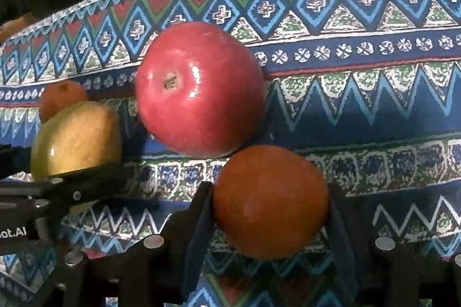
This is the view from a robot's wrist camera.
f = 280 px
the small orange at pixel (271, 198) width estimate:
43 millimeters
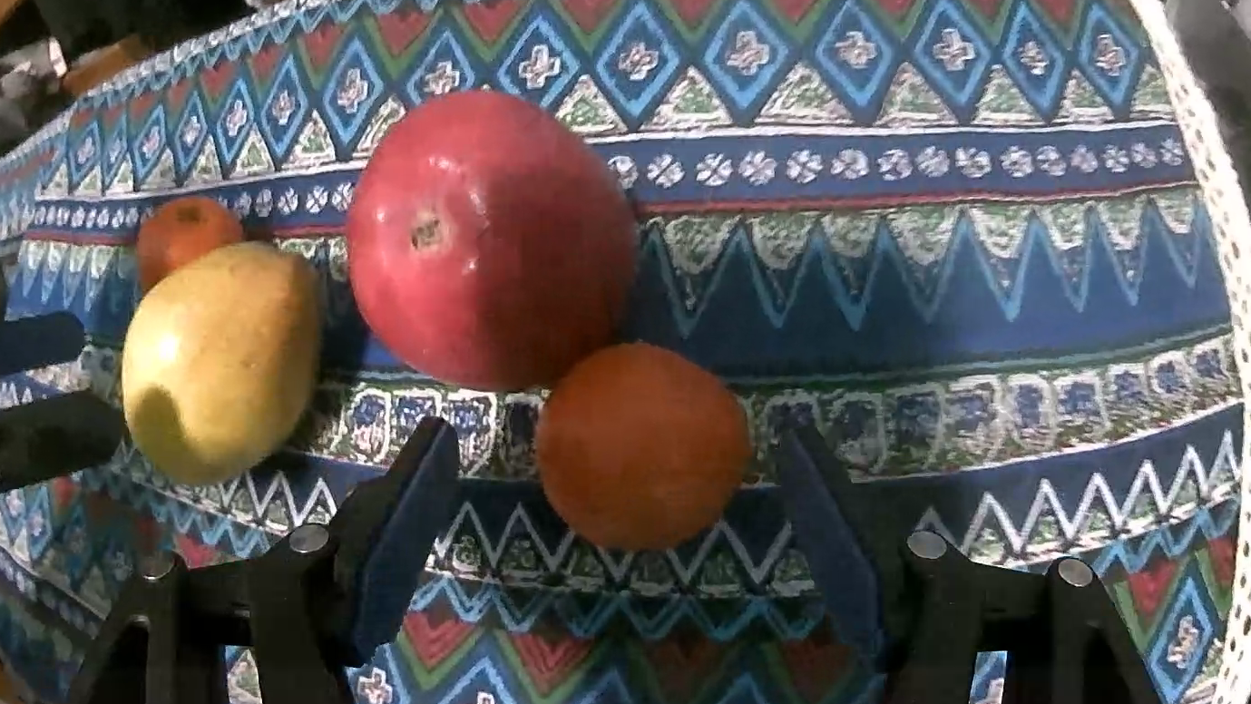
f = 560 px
the red apple at pixel (492, 236) width estimate:
68 millimeters
